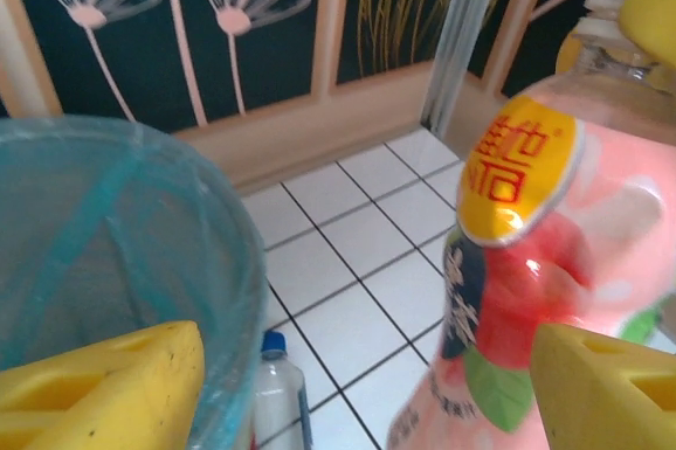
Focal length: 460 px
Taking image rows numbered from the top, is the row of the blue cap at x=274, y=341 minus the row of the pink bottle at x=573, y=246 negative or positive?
positive

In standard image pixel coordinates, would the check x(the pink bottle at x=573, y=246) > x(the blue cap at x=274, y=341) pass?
yes

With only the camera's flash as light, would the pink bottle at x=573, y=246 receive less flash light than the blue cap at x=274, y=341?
no

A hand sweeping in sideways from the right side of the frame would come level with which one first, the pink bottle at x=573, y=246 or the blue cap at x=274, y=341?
the pink bottle

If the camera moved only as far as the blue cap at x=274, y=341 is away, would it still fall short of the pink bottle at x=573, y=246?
no

